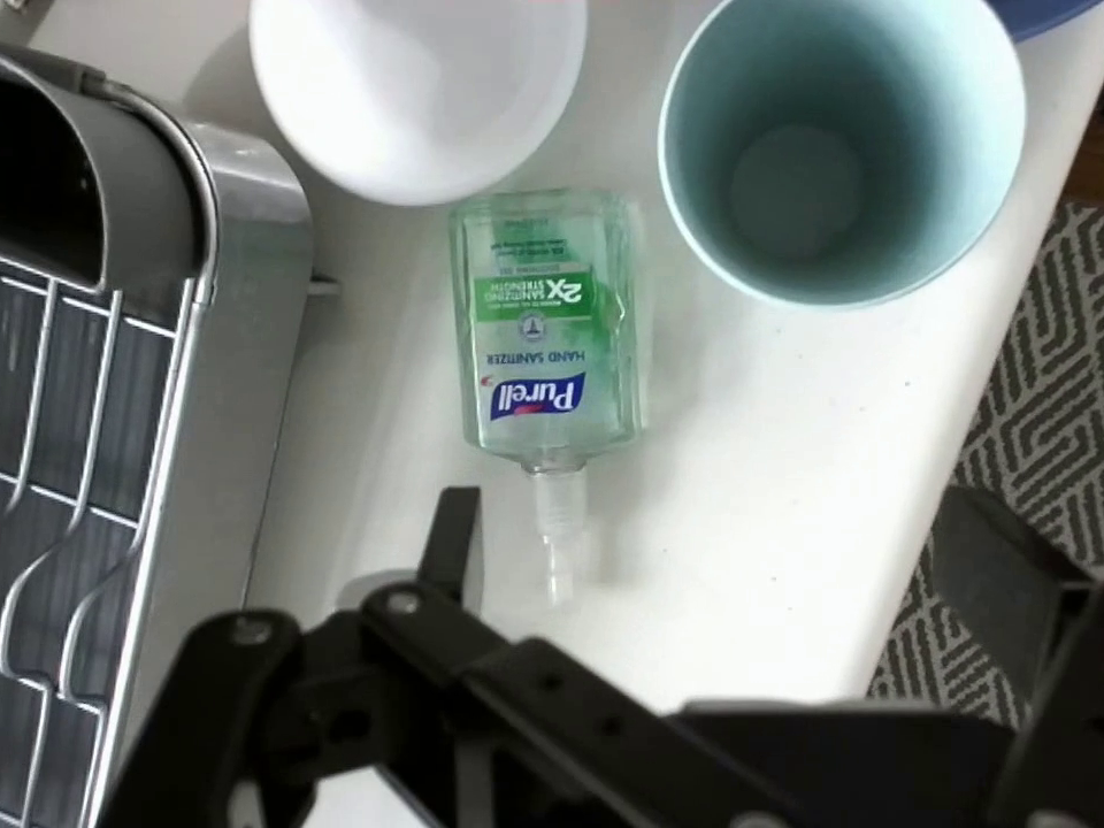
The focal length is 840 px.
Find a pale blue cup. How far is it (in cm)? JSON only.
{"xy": [845, 139], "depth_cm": 32.5}
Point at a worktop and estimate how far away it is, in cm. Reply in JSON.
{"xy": [765, 495], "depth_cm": 35.5}
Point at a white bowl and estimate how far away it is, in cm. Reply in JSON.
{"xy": [420, 91], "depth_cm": 35.9}
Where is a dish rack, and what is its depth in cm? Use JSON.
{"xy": [236, 368], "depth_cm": 29.4}
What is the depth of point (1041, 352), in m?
1.19
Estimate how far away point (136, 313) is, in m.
0.35
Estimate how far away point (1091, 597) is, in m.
0.12
